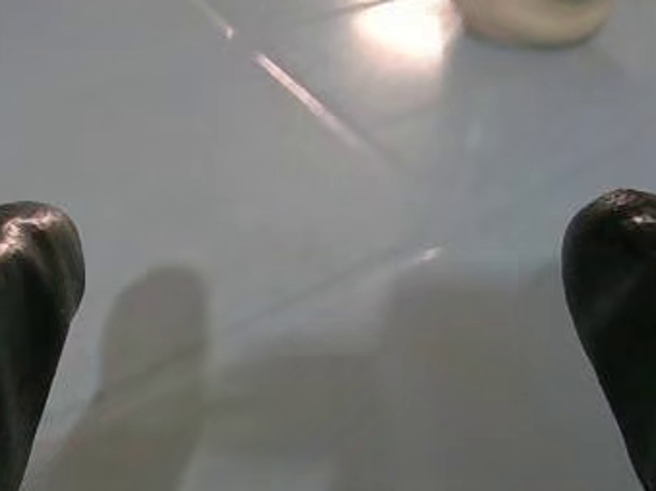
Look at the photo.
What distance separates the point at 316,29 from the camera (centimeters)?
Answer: 25.9 centimeters
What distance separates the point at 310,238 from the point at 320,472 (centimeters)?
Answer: 5.9 centimeters
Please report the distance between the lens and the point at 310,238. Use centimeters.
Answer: 17.0 centimeters
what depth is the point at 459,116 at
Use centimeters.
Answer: 21.7 centimeters
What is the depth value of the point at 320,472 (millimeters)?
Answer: 125 millimeters
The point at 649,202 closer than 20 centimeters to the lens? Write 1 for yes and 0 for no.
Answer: 1
